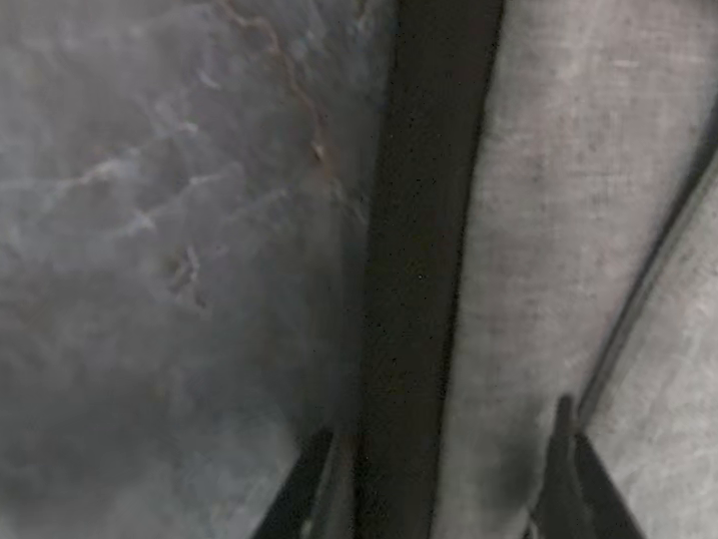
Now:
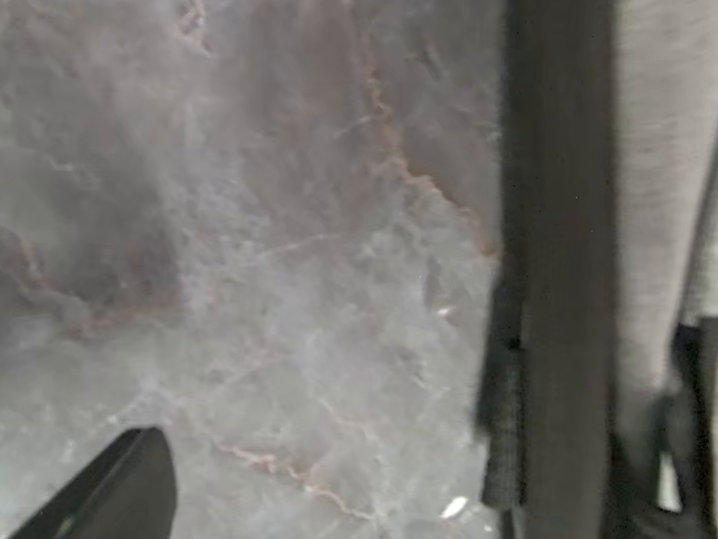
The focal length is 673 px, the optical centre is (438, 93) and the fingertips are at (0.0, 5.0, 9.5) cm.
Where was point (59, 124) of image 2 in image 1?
[18, 423]
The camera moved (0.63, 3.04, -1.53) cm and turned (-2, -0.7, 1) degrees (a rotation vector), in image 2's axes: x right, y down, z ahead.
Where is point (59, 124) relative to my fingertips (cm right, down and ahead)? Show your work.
Same point in image 1: (18, 423)
Lens distortion: small
With the camera's turn undone = (18, 423) rotated by (2, 0.7, -1) degrees = (42, 399)
Shift in y = 399 - 124 = 275 px
Pixels from centre = 399 - 93 = 306 px
Depth = (focal length × move down - pixels from centre × move ahead) / shift = (673 × 3.04 - 306 × (-1.53)) / 275 = (2045.92 - (-468.18)) / 275 = 2514.1 / 275 = 9.1 cm
Right of the camera = (x - centre x) × depth / focal length = (59 - 438) × 9.1 / 673 = -5.1 cm
Down from the camera = (y - centre y) × depth / focal length = (124 - 93) × 9.1 / 673 = 0.4 cm
From the fingertips = (right, down, depth) - fingertips = (-5.1, 0.4, 9.1) - (0.0, 5.0, 9.5) = (-5.1, -4.6, -0.4) cm
Between the fingers? no
